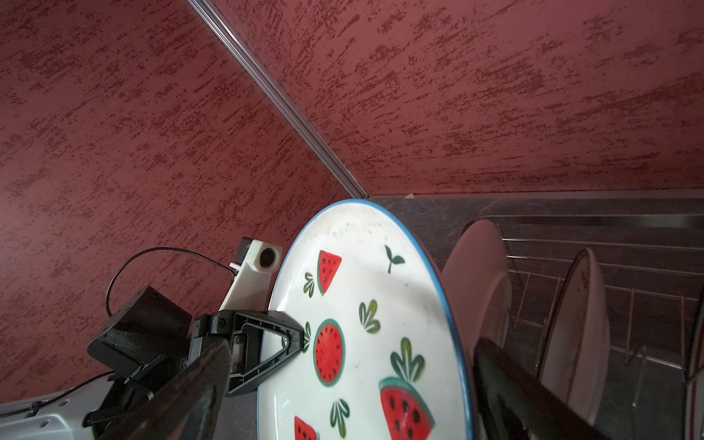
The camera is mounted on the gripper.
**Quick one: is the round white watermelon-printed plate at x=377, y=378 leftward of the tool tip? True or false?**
False.

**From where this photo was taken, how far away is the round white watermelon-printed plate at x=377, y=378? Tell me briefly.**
Its depth is about 5.3 inches.

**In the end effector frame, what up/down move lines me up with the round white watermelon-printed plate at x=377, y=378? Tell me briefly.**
Shift 1.9 inches down to line up.

